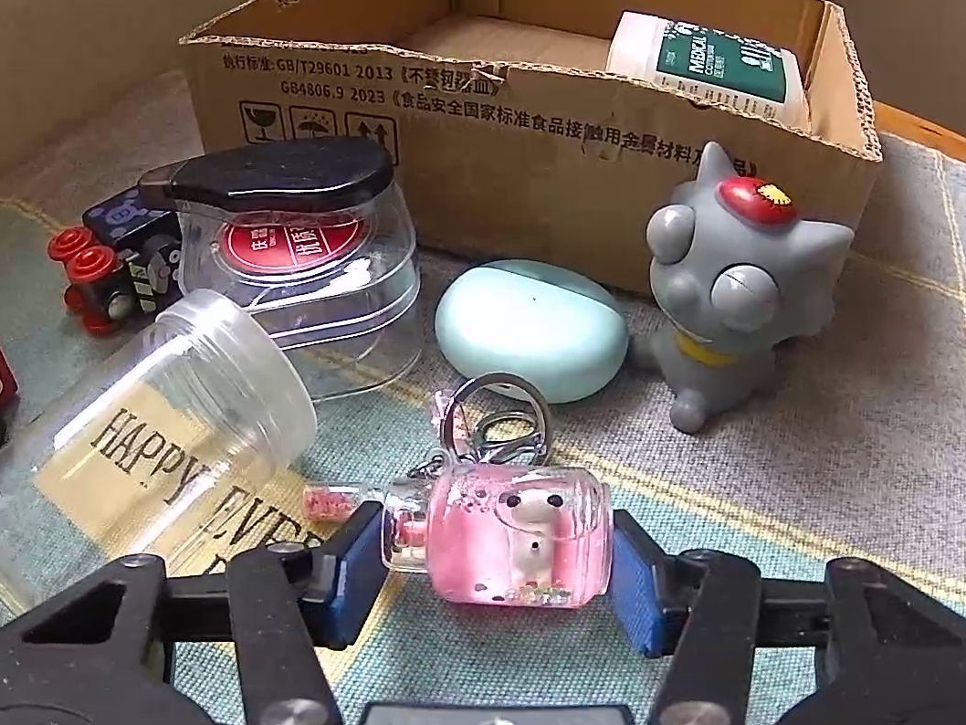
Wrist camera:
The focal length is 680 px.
Query: To stop the black lid from being pushed sideways into the grey cat figurine, which side of the black lid should a stopper go on, right or left, as the camera sees it?
(1) left
(2) right
Result: 2
Query: From the camera's view, which of left or right makes the statement 'the grey cat figurine lies to the ___ of the black lid' untrue?
(1) left
(2) right
Result: 1
